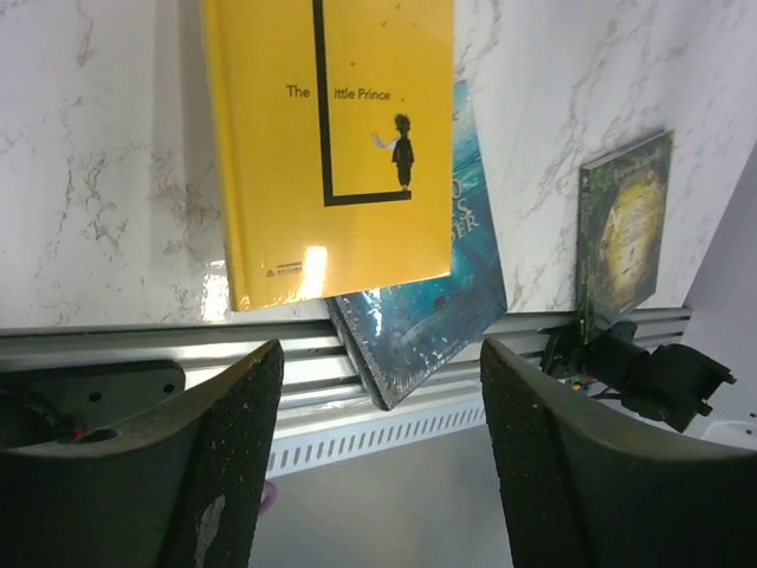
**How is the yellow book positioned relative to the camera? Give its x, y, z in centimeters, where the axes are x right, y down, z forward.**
[-2.9, -10.8, 25.5]

